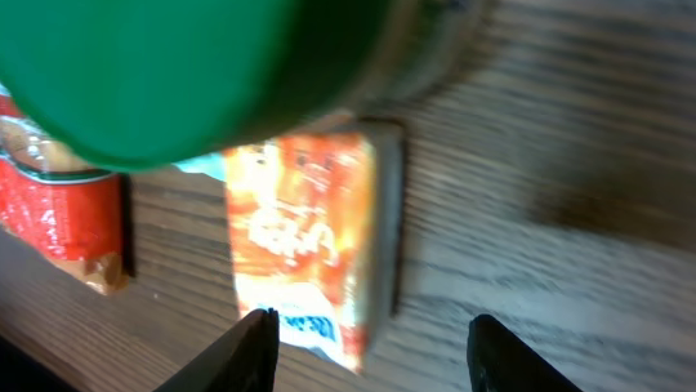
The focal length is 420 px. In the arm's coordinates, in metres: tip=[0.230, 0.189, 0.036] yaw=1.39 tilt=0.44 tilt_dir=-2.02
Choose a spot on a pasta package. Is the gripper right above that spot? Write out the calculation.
Pasta package: pixel (315, 186)
Going straight down, the gripper lands at: (432, 249)
Offset right in the picture ≈ -0.025 m
Offset up in the picture ≈ 0.026 m
Picture right, in the arm's axes = (cos(yaw), sin(yaw)) = (cos(1.39), sin(1.39)) = (0.180, 0.984)
Picture up, in the arm's axes = (-sin(yaw), cos(yaw)) = (-0.984, 0.180)
Move = offset right × picture right + offset up × picture up = -0.025 × (0.180, 0.984) + 0.026 × (-0.984, 0.180) = (-0.030, -0.020) m
Goal = tip + move = (0.230, 0.189) + (-0.030, -0.020) = (0.200, 0.169) m
Distance to move = √((-0.030)² + (-0.020)²) = 0.036 m
Lined up (within 0.02 m)? 0.036 ≥ 0.02, so no
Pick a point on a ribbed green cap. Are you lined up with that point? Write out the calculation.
Ribbed green cap: pixel (168, 53)
Going straight down, the gripper lands at: (432, 249)
Offset right in the picture ≈ -0.008 m
Offset up in the picture ≈ 0.062 m
Picture right, in the arm's axes = (cos(yaw), sin(yaw)) = (cos(1.39), sin(1.39)) = (0.180, 0.984)
Picture up, in the arm's axes = (-sin(yaw), cos(yaw)) = (-0.984, 0.180)
Move = offset right × picture right + offset up × picture up = -0.008 × (0.180, 0.984) + 0.062 × (-0.984, 0.180) = (-0.062, 0.003) m
Goal = tip + move = (0.230, 0.189) + (-0.062, 0.003) = (0.168, 0.192) m
Distance to move = √((-0.062)² + 0.003²) = 0.062 m
Lined up (within 0.02 m)? 0.062 ≥ 0.02, so no
